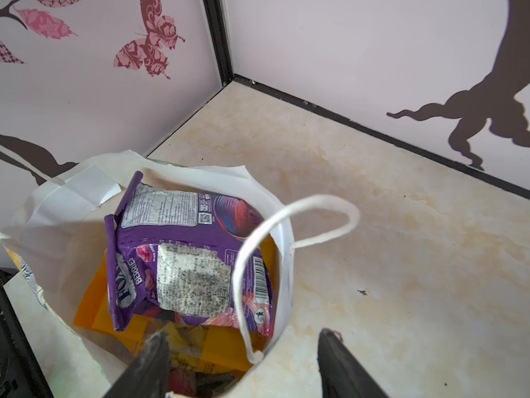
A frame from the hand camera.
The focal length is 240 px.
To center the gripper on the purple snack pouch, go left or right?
left
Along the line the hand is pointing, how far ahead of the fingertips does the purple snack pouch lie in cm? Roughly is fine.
approx. 10 cm
